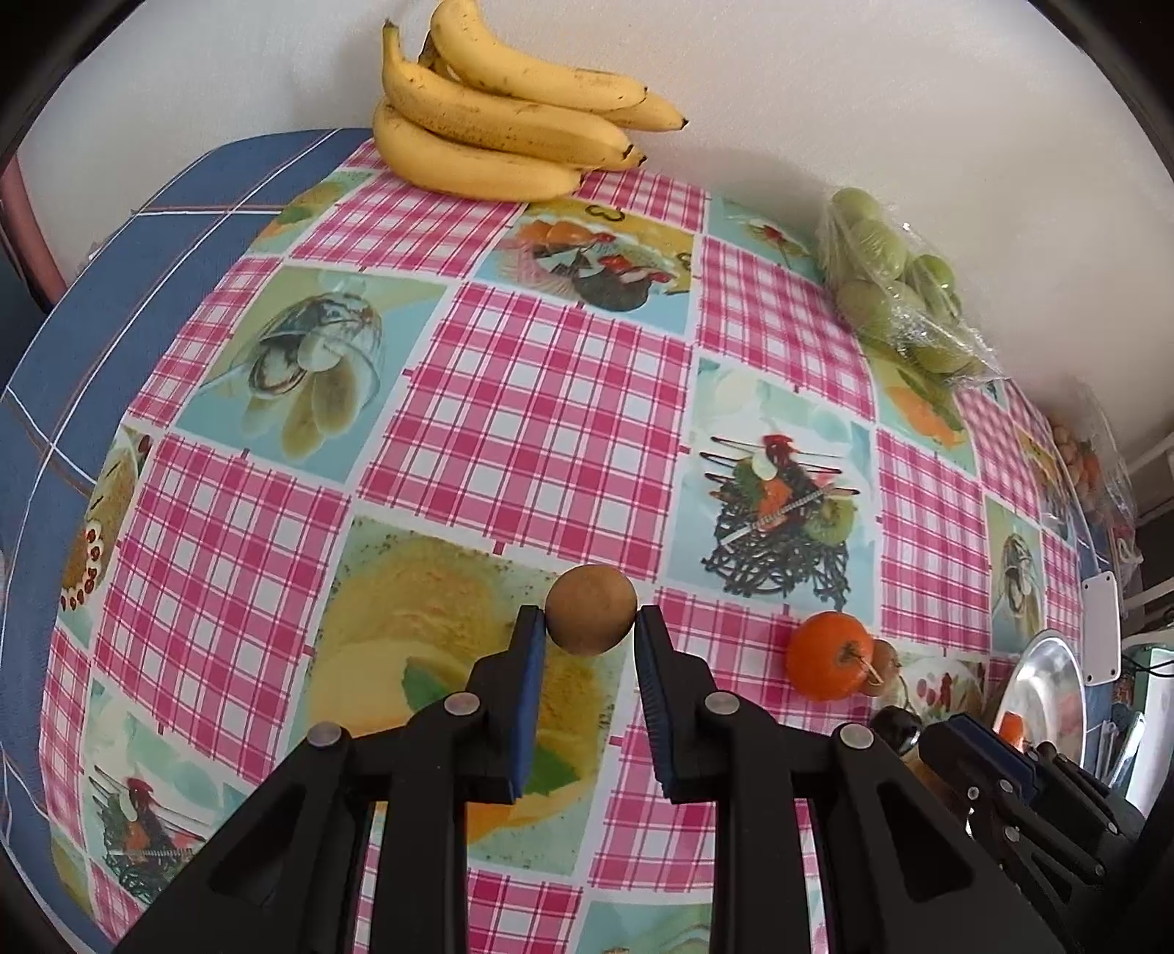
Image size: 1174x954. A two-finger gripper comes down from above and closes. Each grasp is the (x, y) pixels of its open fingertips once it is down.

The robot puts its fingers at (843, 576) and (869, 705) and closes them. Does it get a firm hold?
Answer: No

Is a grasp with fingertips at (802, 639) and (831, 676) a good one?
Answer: No

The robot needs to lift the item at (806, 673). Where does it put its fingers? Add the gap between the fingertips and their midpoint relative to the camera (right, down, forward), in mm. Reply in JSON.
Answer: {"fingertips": [[809, 591], [815, 727]], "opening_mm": 59, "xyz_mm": [96, 65, 163]}

